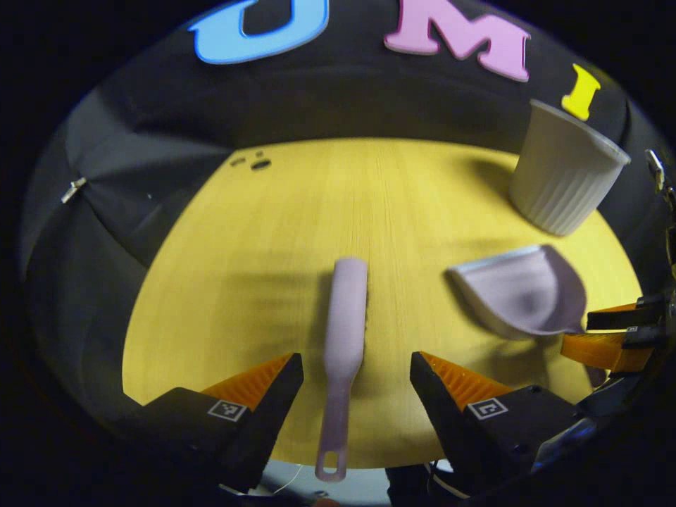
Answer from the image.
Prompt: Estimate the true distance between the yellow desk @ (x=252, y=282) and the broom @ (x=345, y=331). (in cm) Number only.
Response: 16.6

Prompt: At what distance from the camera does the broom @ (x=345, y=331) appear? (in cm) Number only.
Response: 17.9

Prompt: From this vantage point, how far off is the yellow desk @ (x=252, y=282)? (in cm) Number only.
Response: 28.7

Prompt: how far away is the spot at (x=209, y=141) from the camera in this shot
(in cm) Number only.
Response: 52.5

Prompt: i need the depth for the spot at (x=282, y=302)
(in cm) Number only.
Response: 26.4

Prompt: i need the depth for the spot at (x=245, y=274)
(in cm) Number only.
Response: 29.7

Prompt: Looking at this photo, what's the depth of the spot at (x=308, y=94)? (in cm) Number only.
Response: 39.3

